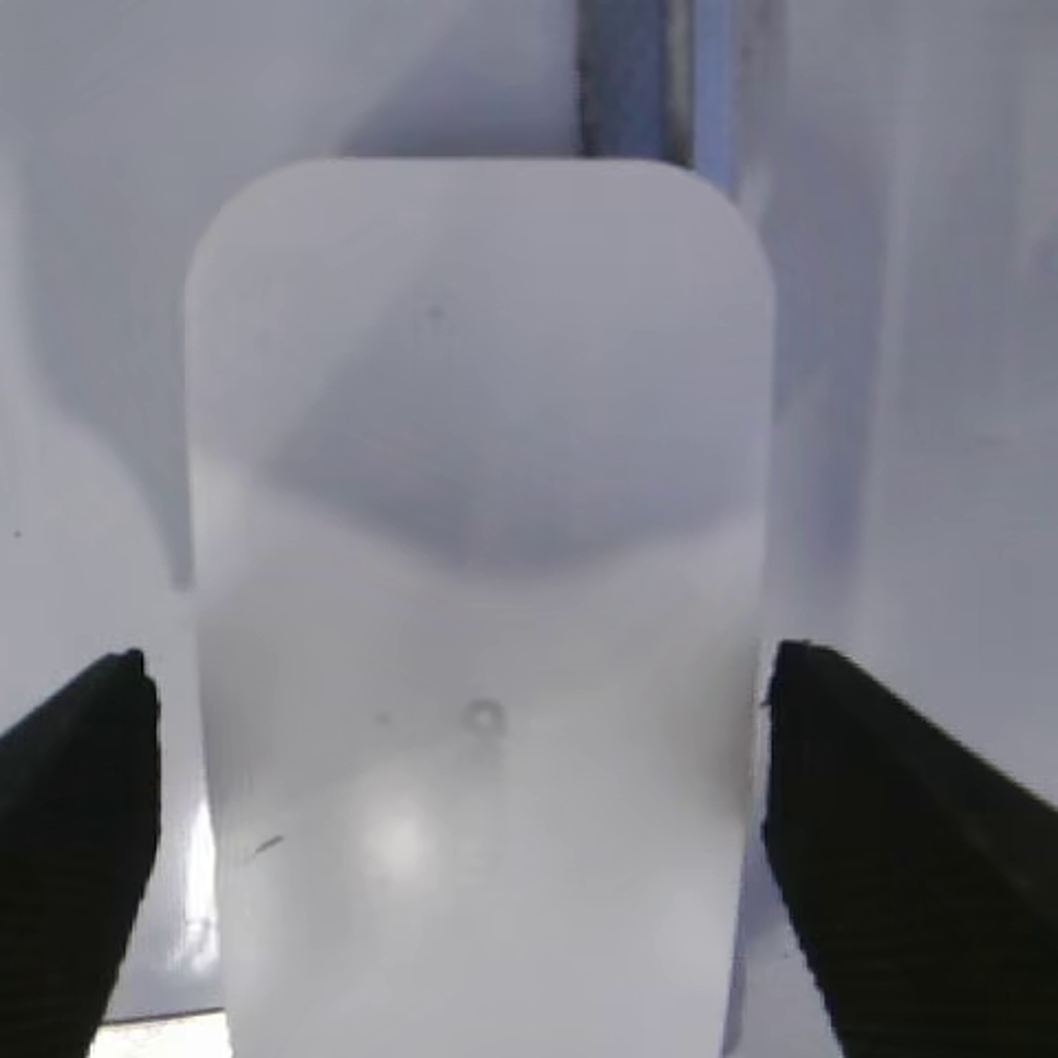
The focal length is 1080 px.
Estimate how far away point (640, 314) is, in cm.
11.5
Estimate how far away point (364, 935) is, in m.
0.13
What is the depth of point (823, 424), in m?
0.16
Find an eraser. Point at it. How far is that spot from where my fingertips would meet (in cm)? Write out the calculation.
Where the fingertips would meet: pixel (461, 714), depth ≈ 12.1 cm
Eraser: pixel (477, 571), depth ≈ 11.7 cm
Forward = object depth − fingertip depth = 11.7 − 12.1 = -0.4 cm
Right of the fingertips ≈ 0.2 cm
Down from the fingertips ≈ -1.6 cm
Total distance = √(forward² + right² + down²) = √((-0.4)² + 0.2² + (-1.6)²) = 1.7 cm
